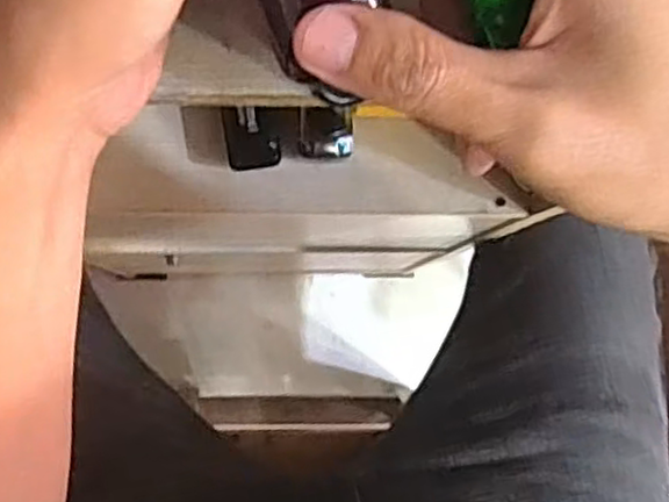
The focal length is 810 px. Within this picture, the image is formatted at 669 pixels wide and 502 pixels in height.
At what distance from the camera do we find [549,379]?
0.586 meters

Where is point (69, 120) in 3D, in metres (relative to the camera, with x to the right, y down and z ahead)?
(-0.075, -0.037, 0.222)

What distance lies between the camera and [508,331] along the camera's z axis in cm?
61.1

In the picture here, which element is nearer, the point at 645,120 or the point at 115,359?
the point at 645,120

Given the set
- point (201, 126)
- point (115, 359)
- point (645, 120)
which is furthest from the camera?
point (115, 359)

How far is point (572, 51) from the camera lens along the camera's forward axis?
0.683 ft

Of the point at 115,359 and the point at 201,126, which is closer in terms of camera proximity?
the point at 201,126

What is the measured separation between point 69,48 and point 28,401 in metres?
0.139

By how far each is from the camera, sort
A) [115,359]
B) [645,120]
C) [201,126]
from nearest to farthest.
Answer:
[645,120]
[201,126]
[115,359]

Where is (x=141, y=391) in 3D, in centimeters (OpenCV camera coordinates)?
(-14.8, 10.5, 62.0)

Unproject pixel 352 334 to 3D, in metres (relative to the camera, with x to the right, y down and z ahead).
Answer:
(0.023, 0.115, 1.167)

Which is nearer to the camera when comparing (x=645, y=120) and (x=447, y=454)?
(x=645, y=120)

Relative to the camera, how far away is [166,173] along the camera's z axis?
0.548m

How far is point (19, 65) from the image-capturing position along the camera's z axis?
203 millimetres

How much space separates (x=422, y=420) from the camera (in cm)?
58.4

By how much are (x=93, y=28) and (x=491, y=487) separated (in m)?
0.447

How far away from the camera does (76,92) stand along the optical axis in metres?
0.209

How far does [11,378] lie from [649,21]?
22.1 centimetres

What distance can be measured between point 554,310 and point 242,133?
0.263 meters

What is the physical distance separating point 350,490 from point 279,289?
61.6 cm

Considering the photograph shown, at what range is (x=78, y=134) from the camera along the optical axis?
0.235m

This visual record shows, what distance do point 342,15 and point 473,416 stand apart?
416 millimetres

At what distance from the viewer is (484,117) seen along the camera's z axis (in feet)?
0.686
